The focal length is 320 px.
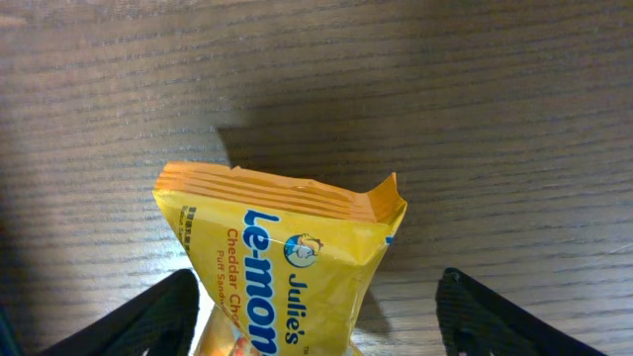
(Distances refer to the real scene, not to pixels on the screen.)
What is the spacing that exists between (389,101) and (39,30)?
0.388ft

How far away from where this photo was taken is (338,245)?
0.070 metres

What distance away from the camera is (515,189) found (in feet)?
0.347

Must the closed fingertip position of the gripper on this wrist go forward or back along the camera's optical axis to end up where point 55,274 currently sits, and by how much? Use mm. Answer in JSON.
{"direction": "forward", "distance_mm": 21}

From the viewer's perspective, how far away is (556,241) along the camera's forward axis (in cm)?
10.7

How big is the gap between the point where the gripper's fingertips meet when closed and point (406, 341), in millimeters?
45

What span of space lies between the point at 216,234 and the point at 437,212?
0.238 ft

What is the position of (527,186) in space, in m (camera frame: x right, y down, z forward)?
(0.071, 0.003, 0.106)

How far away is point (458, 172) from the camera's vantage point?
106mm

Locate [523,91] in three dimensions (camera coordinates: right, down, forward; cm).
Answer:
(6.7, -2.7, 10.2)

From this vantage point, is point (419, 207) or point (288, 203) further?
point (419, 207)

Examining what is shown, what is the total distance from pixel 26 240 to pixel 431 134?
148mm

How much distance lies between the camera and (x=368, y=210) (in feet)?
0.258

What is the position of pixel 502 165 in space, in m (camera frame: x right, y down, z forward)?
(0.062, -0.004, 0.105)

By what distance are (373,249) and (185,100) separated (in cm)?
7.8

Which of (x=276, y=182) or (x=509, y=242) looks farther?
(x=509, y=242)

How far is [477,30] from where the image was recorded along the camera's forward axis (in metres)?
0.100

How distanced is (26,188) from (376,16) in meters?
0.134

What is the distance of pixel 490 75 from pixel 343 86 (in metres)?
0.047

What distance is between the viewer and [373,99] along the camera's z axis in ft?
0.342

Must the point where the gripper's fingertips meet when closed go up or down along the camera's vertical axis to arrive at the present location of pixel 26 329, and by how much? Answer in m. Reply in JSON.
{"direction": "down", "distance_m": 0.023}

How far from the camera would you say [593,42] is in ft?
0.326

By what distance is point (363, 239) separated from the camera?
7.1 centimetres

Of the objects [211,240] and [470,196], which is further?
[470,196]

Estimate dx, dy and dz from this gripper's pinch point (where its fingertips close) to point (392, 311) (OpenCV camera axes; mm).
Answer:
(28, 13, 18)
